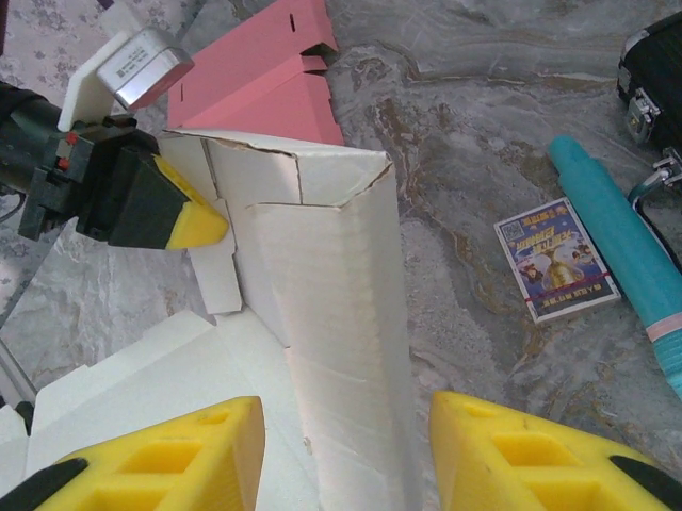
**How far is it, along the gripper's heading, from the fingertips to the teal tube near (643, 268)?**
In the pointing direction, the distance still to close between the jaws and the teal tube near (643, 268) is 0.175 metres.

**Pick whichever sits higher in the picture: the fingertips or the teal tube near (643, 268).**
In the picture, the teal tube near (643, 268) appears higher than the fingertips.

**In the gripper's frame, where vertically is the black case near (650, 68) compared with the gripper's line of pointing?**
The tool-frame vertical offset from the gripper line to the black case near (650, 68) comes out to 0.068 metres up.

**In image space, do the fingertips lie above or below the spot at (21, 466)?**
In the image, the fingertips are above the spot at (21, 466).

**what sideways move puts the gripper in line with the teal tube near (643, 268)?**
To line the gripper up with the teal tube near (643, 268), it needs to move 0.200 metres right.

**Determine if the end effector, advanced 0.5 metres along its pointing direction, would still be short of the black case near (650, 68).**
no

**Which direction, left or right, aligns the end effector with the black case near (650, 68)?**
In this image, the black case near (650, 68) sits on the gripper's right.

